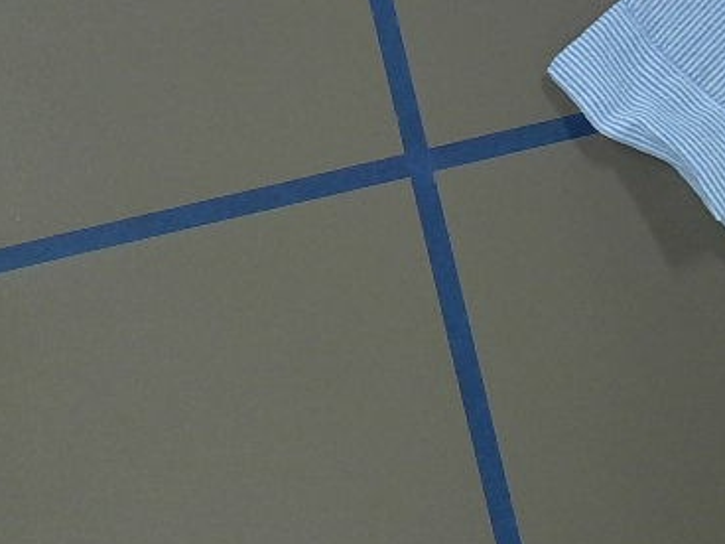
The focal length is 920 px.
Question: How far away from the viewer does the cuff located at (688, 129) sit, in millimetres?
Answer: 361 millimeters

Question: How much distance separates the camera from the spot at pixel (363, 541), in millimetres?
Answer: 379 millimeters

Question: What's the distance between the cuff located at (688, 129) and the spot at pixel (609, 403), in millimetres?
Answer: 116 millimeters

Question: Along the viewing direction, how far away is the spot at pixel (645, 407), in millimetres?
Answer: 370 millimeters

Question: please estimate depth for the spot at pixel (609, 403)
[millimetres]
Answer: 371 millimeters

